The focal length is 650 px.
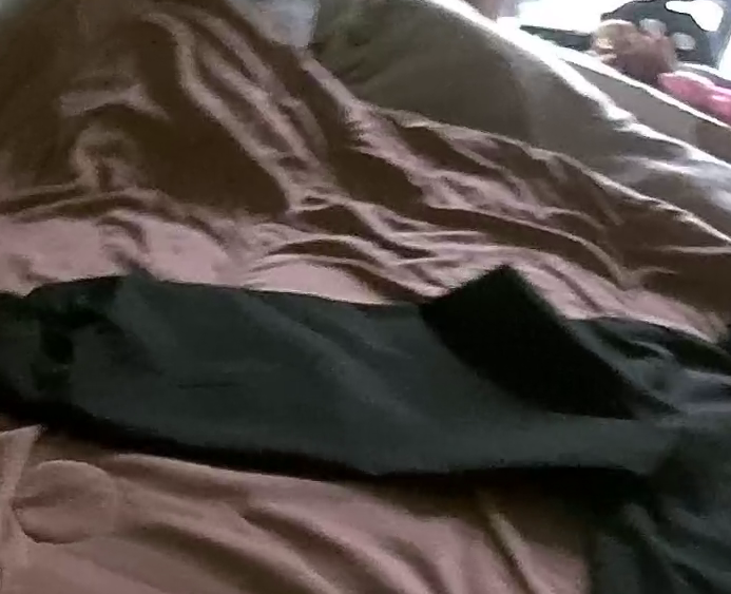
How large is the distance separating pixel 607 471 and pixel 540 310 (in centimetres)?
14.5

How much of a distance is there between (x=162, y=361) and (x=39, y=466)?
0.104 m

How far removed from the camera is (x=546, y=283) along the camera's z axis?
2.199 ft

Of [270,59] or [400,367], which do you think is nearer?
[400,367]

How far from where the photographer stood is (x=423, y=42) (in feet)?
3.323

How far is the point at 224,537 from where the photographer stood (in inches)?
10.59

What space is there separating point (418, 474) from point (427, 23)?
2.922 feet

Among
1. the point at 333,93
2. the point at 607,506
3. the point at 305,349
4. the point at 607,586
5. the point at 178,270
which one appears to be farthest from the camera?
the point at 333,93

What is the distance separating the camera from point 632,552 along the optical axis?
12.19 inches

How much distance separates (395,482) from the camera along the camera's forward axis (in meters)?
0.334

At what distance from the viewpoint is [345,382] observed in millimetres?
393

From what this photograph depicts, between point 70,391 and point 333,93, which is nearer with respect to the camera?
point 70,391

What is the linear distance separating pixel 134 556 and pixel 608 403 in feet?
1.089

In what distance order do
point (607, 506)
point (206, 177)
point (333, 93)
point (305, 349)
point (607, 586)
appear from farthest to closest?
point (333, 93) > point (206, 177) > point (305, 349) > point (607, 506) > point (607, 586)

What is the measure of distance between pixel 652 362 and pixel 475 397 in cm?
22.6

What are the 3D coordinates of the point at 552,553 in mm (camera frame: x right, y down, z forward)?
(101, 134, 314)

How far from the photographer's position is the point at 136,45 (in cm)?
69.9

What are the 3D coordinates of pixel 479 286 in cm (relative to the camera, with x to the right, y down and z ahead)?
(8.9, -1.0, 50.4)

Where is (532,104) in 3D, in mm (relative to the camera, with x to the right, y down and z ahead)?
(274, -334, 1036)

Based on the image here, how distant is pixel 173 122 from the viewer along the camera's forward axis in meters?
0.649

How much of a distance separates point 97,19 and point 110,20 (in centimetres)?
1.7

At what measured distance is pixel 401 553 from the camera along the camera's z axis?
0.950 feet

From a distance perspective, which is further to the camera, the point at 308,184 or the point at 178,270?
the point at 308,184
